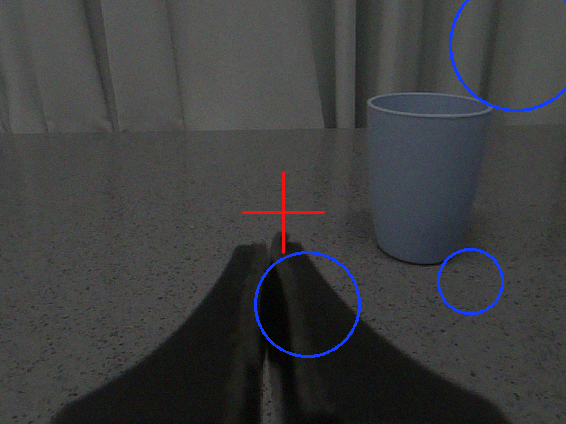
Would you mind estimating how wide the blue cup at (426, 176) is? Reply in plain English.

The blue cup at (426, 176): about 2.7 inches.

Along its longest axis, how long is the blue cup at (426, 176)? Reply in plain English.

It's about 4.8 inches long.

